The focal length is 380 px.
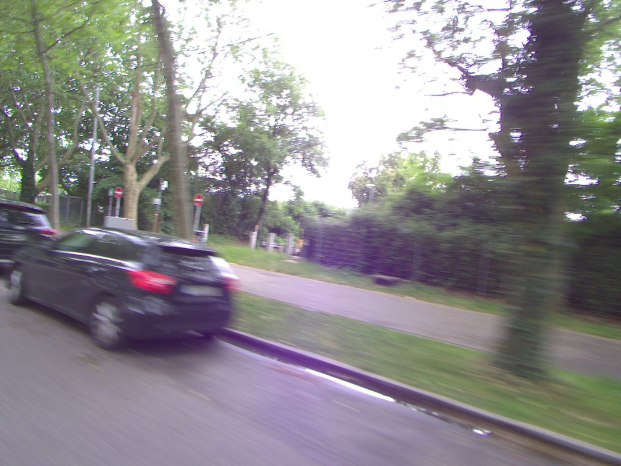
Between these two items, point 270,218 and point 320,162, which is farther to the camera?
point 270,218

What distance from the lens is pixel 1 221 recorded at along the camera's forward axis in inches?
322

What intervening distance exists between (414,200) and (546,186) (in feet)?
43.7

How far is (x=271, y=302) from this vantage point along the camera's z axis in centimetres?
887

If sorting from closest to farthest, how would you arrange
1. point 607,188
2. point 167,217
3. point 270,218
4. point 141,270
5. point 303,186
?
point 141,270 < point 607,188 < point 167,217 < point 270,218 < point 303,186

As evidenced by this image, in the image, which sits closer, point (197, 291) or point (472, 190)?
point (197, 291)

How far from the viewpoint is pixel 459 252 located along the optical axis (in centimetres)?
1428

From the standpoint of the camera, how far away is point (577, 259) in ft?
39.9

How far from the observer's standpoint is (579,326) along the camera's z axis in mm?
9773

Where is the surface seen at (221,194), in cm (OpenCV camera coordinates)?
(-707, -291, 3093)

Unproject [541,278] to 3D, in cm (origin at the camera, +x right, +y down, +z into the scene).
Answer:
(303, 57, 489)

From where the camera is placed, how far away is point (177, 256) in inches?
194

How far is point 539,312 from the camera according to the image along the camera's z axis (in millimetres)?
4969

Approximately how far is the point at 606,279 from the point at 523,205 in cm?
934

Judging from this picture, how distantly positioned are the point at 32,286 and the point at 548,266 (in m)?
7.32

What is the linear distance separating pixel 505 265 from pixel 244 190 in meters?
24.1

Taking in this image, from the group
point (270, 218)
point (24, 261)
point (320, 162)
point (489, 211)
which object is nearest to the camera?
point (24, 261)

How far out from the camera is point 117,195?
74.0 ft

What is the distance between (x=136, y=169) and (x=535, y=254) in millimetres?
27504

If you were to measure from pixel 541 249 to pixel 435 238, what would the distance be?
32.7 ft

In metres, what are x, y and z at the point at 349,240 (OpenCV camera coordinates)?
(1.73, 0.31, 16.75)

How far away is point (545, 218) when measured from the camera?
4830 millimetres

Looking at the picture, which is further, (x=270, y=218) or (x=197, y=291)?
(x=270, y=218)
